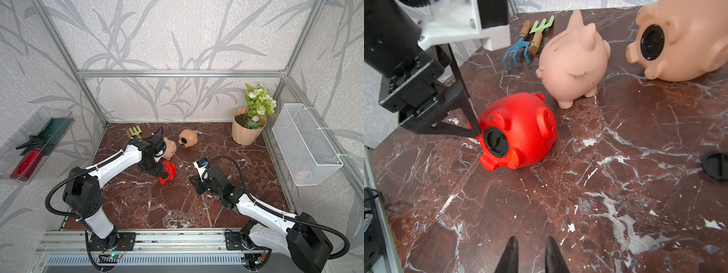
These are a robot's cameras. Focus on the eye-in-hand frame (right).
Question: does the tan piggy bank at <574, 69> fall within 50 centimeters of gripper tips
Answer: Yes.

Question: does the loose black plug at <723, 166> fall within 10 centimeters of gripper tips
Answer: No.

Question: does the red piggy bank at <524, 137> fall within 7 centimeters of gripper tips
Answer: No.

